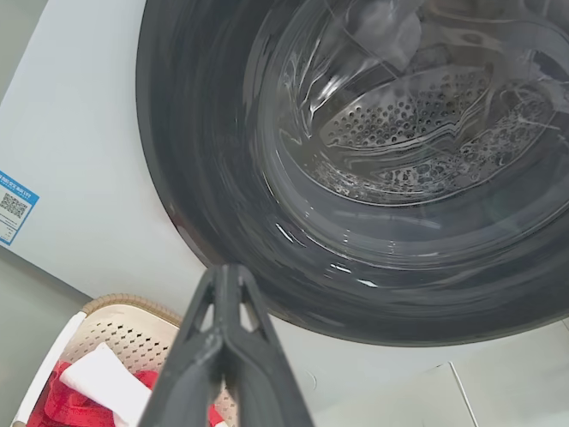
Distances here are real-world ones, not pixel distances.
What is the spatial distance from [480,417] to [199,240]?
1.296 m

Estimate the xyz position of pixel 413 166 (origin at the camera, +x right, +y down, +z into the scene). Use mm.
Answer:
(126, -45, 446)

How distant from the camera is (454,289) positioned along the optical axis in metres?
0.479

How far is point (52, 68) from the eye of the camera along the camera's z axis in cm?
36.1

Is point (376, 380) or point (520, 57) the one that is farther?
point (376, 380)

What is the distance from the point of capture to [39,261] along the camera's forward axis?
1.645ft

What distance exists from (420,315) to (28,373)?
469mm

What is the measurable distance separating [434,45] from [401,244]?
19.8 cm

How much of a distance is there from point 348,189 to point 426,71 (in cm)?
12.7

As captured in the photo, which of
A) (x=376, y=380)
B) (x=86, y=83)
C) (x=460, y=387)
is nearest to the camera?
(x=86, y=83)

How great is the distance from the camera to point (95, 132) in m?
0.395

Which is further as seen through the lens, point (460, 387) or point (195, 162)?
point (460, 387)

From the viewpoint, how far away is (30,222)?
464 millimetres

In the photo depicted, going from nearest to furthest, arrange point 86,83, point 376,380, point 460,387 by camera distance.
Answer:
point 86,83, point 376,380, point 460,387

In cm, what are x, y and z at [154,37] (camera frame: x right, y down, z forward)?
(-9.9, -13.5, 32.5)

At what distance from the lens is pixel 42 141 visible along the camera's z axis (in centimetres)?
40.2

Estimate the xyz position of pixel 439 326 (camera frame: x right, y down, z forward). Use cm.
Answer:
(17.5, 13.0, 49.4)

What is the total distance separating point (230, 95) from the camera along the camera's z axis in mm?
369

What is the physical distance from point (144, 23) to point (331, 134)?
0.644 ft

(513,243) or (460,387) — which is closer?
(513,243)

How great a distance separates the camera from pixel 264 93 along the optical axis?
1.257ft

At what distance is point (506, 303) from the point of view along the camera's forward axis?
0.473 meters

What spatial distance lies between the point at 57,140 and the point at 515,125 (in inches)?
16.81
